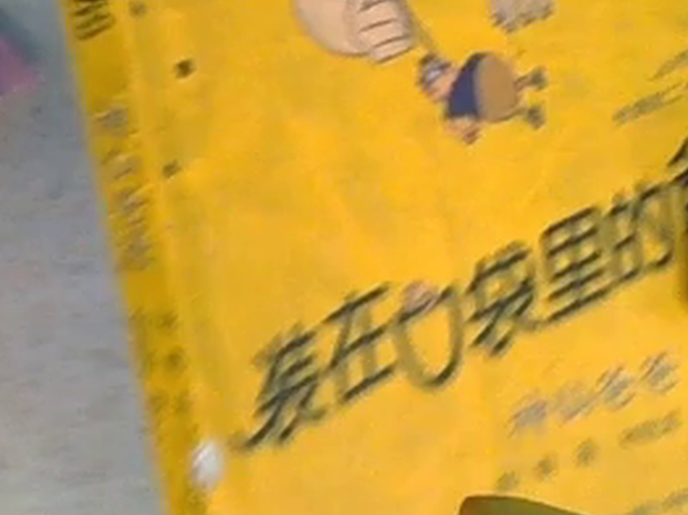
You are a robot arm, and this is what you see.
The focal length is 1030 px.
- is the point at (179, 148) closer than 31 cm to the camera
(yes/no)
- yes
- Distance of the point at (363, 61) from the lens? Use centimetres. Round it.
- 16 cm
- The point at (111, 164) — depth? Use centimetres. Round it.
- 14 cm
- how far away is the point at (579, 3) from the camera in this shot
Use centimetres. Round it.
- 18 cm
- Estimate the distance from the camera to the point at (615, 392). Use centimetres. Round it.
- 18 cm
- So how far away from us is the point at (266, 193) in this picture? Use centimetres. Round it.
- 15 cm
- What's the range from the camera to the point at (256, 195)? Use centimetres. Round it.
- 15 cm
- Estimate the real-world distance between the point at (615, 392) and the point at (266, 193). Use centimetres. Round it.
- 7 cm
